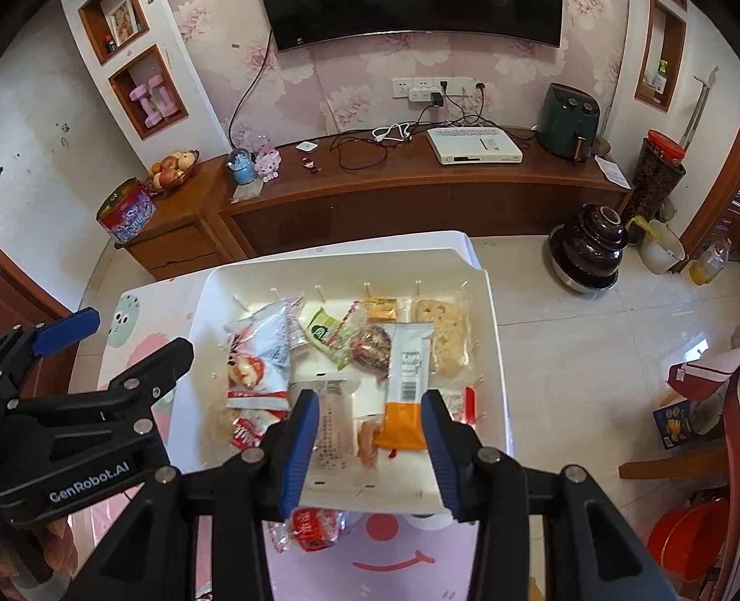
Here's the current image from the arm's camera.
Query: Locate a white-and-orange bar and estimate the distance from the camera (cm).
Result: [408, 374], 27.8 cm
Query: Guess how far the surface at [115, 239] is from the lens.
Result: about 86.7 cm
